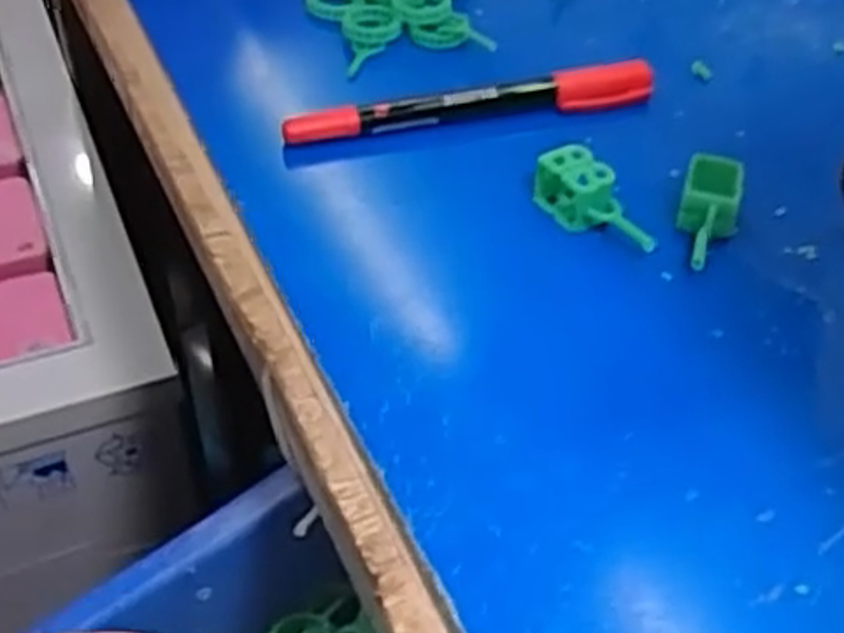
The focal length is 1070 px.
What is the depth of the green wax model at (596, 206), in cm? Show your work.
Edges: (540, 154), (648, 252)
Physical size parallel to the image plane ≈ 4.7 cm
Size in the image = √((648 − 540)² + (252 − 154)²) = 146 px
Depth = focal length × physical size / size in the image = 1070 × 4.7 / 146 = 34.4 cm
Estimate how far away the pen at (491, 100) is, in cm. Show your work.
Edges: (281, 135), (654, 78)
Physical size parallel to the image plane ≈ 13.6 cm
Size in the image = √((654 − 281)² + (135 − 78)²) = 377 px
Depth = focal length × physical size / size in the image = 1070 × 13.6 / 377 = 38.6 cm
